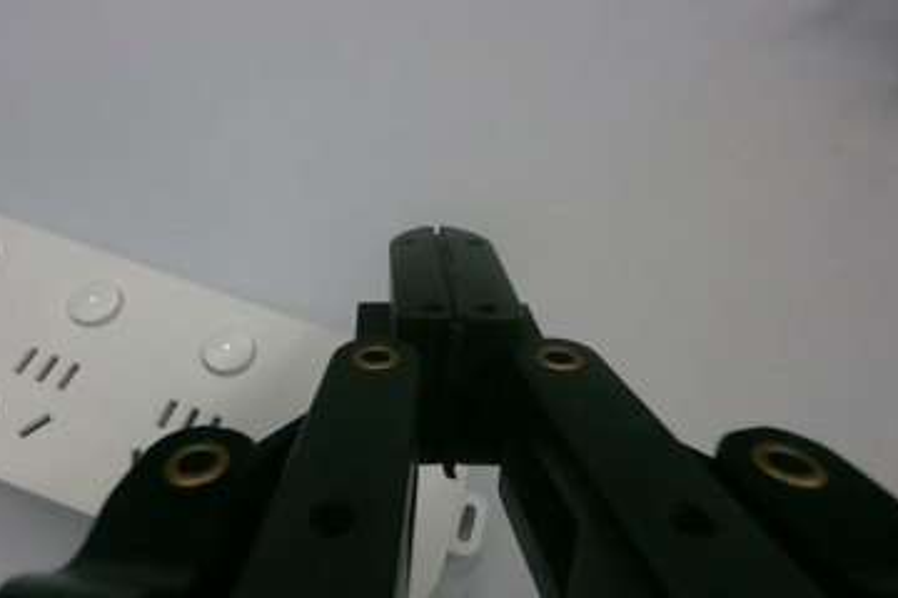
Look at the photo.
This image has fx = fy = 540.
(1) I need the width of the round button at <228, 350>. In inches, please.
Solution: 0.6 in
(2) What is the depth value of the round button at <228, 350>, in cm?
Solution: 15.2 cm
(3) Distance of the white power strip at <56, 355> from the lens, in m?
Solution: 0.146 m
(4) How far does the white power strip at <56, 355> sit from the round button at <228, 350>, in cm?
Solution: 4.6 cm
